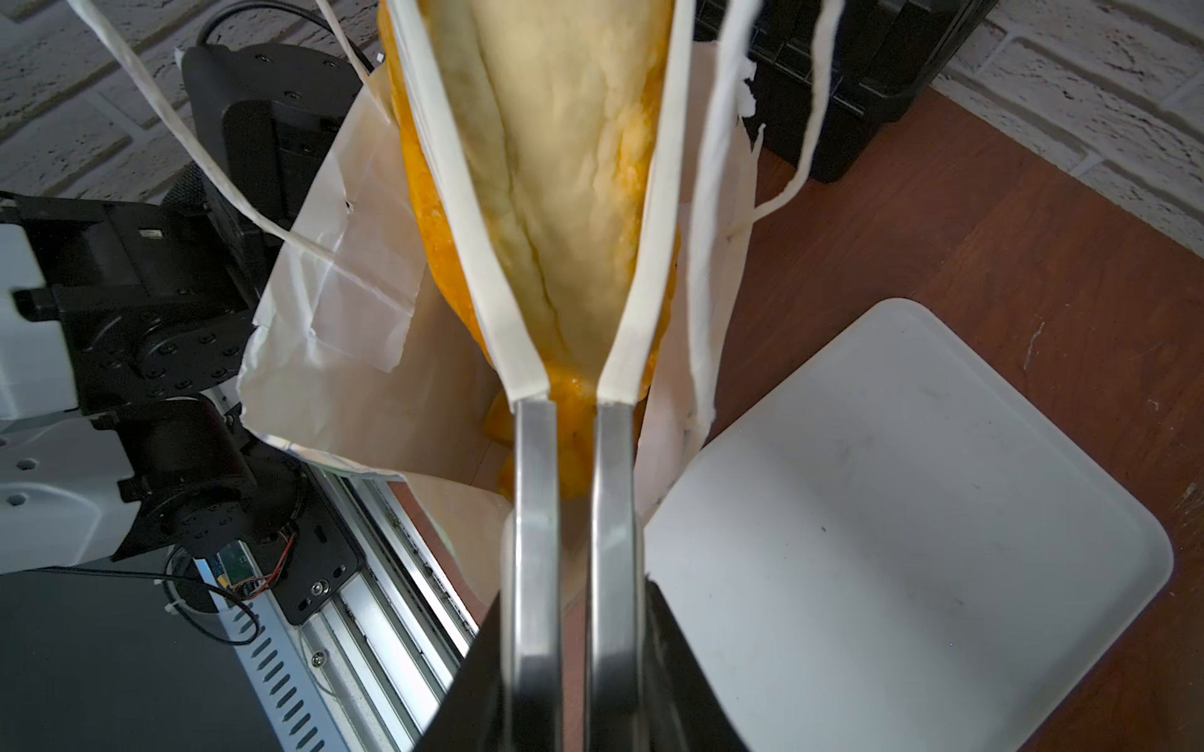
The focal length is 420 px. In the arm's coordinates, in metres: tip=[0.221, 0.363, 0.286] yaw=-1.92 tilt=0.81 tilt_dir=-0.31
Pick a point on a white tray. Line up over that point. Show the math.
White tray: pixel (911, 489)
Where the gripper would land: (583, 609)
Error right in the image ≈ 0.260 m
Error up in the image ≈ 0.048 m
Image right, in the arm's axes = (cos(yaw), sin(yaw)) = (cos(-1.92), sin(-1.92)) = (-0.342, -0.940)
Image up, in the arm's axes = (-sin(yaw), cos(yaw)) = (0.940, -0.342)
Move = error right × image right + error up × image up = 0.260 × (-0.342, -0.940) + 0.048 × (0.940, -0.342) = (-0.044, -0.261) m
Goal = tip + move = (0.221, 0.363) + (-0.044, -0.261) = (0.177, 0.102) m
Length of the move = √((-0.044)² + (-0.261)²) = 0.265 m
Already lined up (within 0.02 m)? 0.265 ≥ 0.02, so no
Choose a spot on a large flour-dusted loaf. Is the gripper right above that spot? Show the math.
Large flour-dusted loaf: pixel (560, 163)
Where the gripper would land: (583, 609)
Error right in the image ≈ -0.003 m
Error up in the image ≈ 0.079 m
Image right, in the arm's axes = (cos(yaw), sin(yaw)) = (cos(-1.92), sin(-1.92)) = (-0.342, -0.940)
Image up, in the arm's axes = (-sin(yaw), cos(yaw)) = (0.940, -0.342)
Move = error right × image right + error up × image up = -0.003 × (-0.342, -0.940) + 0.079 × (0.940, -0.342) = (0.075, -0.024) m
Goal = tip + move = (0.221, 0.363) + (0.075, -0.024) = (0.296, 0.339) m
Length of the move = √(0.075² + (-0.024)²) = 0.079 m
Lined up (within 0.02 m)? 0.079 ≥ 0.02, so no
